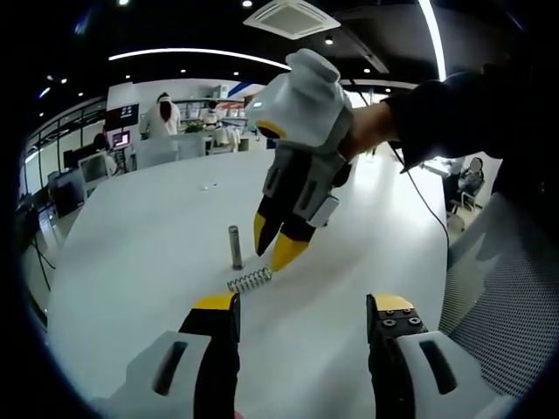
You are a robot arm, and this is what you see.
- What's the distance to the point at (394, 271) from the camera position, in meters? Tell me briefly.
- The camera is separated from the point at (394, 271) by 0.236 meters.
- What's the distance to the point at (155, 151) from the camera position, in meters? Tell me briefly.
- The camera is separated from the point at (155, 151) by 0.793 meters.
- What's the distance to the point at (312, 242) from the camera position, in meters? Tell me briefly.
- The camera is separated from the point at (312, 242) by 0.295 meters.
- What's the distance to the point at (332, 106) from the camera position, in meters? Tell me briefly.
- The camera is separated from the point at (332, 106) by 0.117 meters.
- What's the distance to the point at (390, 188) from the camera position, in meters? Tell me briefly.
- The camera is separated from the point at (390, 188) by 0.651 meters.
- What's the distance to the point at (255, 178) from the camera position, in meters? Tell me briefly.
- The camera is separated from the point at (255, 178) by 0.601 meters.
